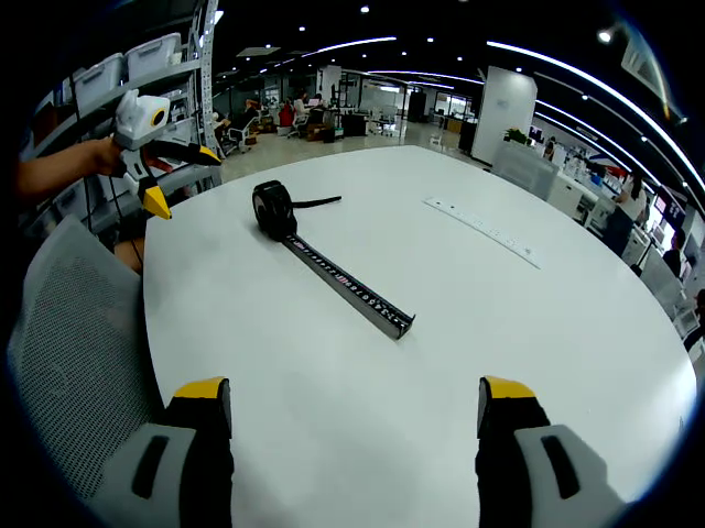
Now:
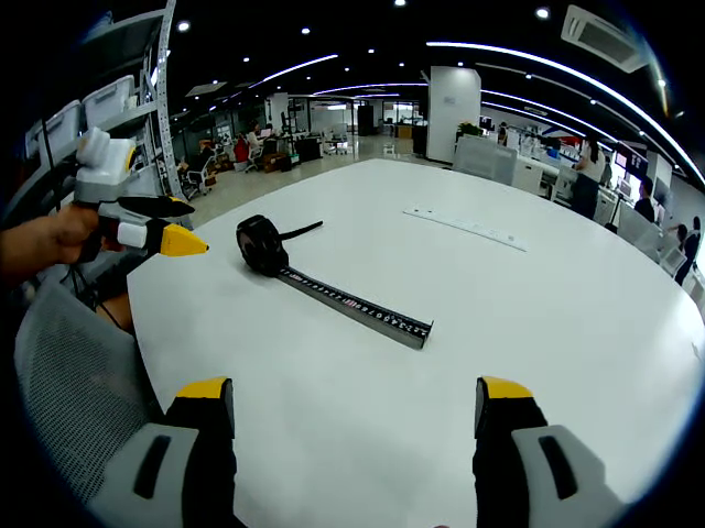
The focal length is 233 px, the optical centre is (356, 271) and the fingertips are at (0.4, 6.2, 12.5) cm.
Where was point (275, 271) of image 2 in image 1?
[282, 236]
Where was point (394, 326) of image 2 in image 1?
[377, 311]
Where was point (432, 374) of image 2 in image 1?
[413, 369]
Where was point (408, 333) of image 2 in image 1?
[387, 321]
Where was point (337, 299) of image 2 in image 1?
[331, 274]
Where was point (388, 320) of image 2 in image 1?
[372, 304]
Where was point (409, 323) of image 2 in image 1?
[391, 311]
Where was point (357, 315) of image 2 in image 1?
[346, 293]
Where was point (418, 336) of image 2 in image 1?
[396, 326]
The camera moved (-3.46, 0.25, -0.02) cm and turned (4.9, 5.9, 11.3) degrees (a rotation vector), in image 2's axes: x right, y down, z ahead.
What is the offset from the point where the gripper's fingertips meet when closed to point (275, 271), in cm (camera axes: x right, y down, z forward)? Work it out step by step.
Match in image 1: (282, 236)
Lens distortion: small
With the camera's turn undone = (282, 236) rotated by (-4.9, -5.9, -11.3) degrees = (252, 273)
Shift in x = 252 − 275 = -23 px
Pixels from centre = 252 − 356 = -104 px
Depth = (focal length × move right − pixels from centre × move ahead) / shift = (233 × (-3.46) − (-104) × (-0.02)) / (-23) = (-806.18 − 2.08) / (-23) = -808.26 / (-23) = 35.1 cm
Right of the camera ≈ -12.7 cm
Down from the camera ≈ 0.0 cm
From the fingertips = (right, down, depth) − fingertips = (-12.7, 0.0, 35.1) − (0.4, 6.2, 12.5) = (-13.1, -6.2, 22.6) cm
Would the fingertips close on that exact spot? no
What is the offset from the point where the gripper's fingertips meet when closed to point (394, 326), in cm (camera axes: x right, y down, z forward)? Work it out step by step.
Match in image 1: (377, 311)
Lens distortion: small
With the camera's turn undone = (377, 311) rotated by (-4.9, -5.9, -11.3) degrees = (363, 329)
Shift in x = 363 − 394 = -31 px
Pixels from centre = 363 − 356 = 7 px
Depth = (focal length × move right − pixels from centre × move ahead) / shift = (233 × (-3.46) − 7 × (-0.02)) / (-31) = (-806.18 − (-0.14)) / (-31) = -806.04 / (-31) = 26.0 cm
Right of the camera ≈ 4.4 cm
Down from the camera ≈ 6.3 cm
From the fingertips = (right, down, depth) − fingertips = (4.4, 6.3, 26.0) − (0.4, 6.2, 12.5) = (4.0, 0.1, 13.5) cm
Would the fingertips close on that exact spot? no
